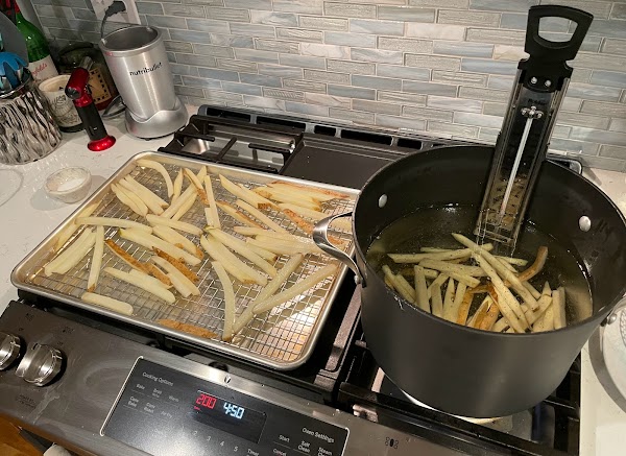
- Test: the frying thermometer width greater than 93 millimeters? Return JSON.
- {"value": false}
- Length of the digital display (longest side), in mm? Return JSON.
- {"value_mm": 85}
- What width must the gripper clear to close on the small white dish, in mm? Return JSON.
- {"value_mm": 70}
- How far away does the small white dish sit from the point where this was shot, in mm? Return JSON.
- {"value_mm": 1209}
